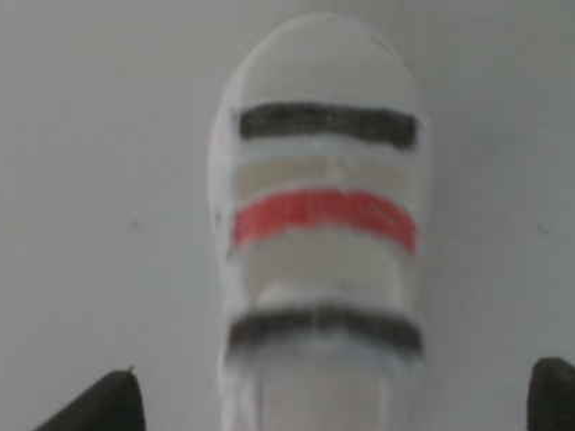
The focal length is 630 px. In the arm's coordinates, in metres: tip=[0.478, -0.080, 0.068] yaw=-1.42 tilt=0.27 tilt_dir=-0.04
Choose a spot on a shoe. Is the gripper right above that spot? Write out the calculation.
Shoe: pixel (318, 238)
Spot straight below the gripper: (330, 357)
Error right in the picture ≈ -0.002 m
Error up in the picture ≈ 0.029 m
Picture right, in the arm's axes = (cos(yaw), sin(yaw)) = (cos(-1.42), sin(-1.42)) = (0.150, -0.989)
Picture up, in the arm's axes = (-sin(yaw), cos(yaw)) = (0.989, 0.150)
Move = error right × picture right + error up × picture up = -0.002 × (0.150, -0.989) + 0.029 × (0.989, 0.150) = (0.028, 0.006) m
Goal = tip + move = (0.478, -0.080) + (0.028, 0.006) = (0.506, -0.074) m
Distance to move = √(0.028² + 0.006²) = 0.029 m
Lined up (within 0.02 m)? 0.029 ≥ 0.02, so no
